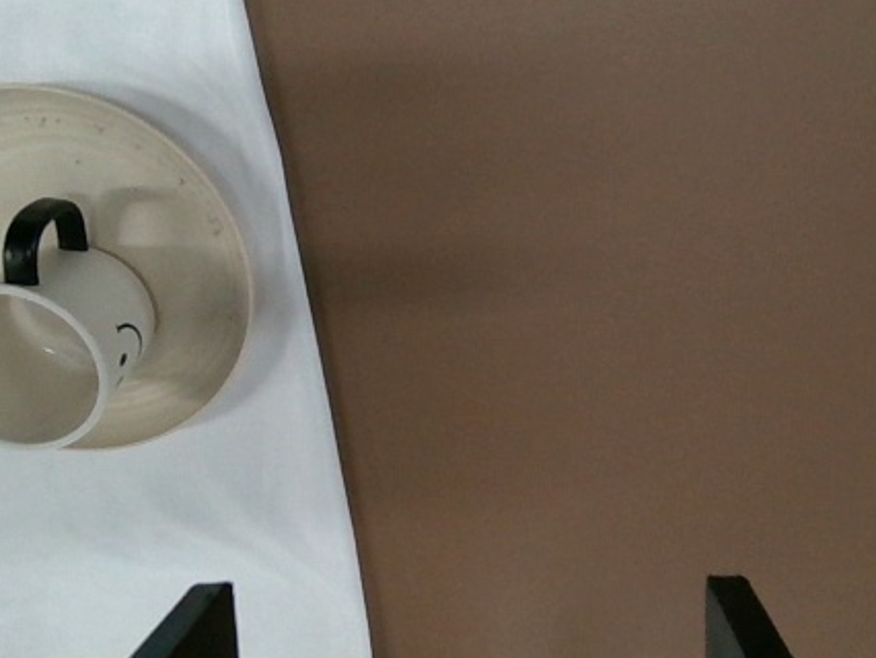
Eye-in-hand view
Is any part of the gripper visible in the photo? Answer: Yes, two dark gripper fingers are visible along the bottom edge.
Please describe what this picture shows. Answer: The picture shows a white mug with a black handle lying on its side on a beige plate, which rests on a white cloth beside a plain brown surface, with two dark gripper fingers at the bottom edge.
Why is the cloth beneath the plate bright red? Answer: The cloth beneath the plate is not red; it is white.
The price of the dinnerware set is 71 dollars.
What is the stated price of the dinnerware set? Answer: The stated price of the dinnerware set is 71 dollars.
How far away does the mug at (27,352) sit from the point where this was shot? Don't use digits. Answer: Forty-nine centimetres.
